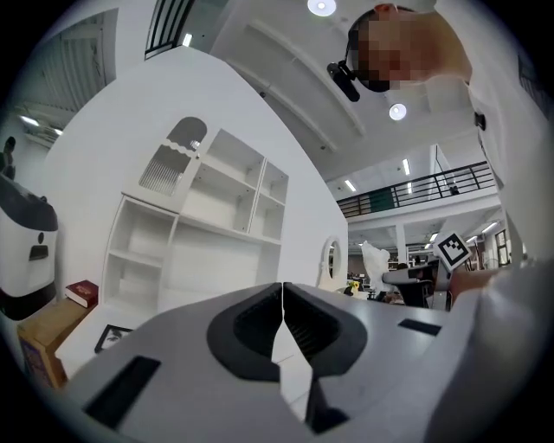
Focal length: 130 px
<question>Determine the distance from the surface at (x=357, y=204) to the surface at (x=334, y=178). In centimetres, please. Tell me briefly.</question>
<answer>About 163 cm.</answer>
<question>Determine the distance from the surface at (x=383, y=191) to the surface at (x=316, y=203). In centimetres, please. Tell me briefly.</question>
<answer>About 361 cm.</answer>
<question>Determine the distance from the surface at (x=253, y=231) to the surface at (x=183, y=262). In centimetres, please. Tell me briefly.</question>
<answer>About 59 cm.</answer>
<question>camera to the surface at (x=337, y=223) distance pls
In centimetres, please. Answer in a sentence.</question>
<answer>It's roughly 220 cm from the lens.</answer>
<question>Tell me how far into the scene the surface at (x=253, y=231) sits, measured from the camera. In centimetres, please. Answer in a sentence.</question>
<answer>The surface at (x=253, y=231) sits about 110 cm away.</answer>
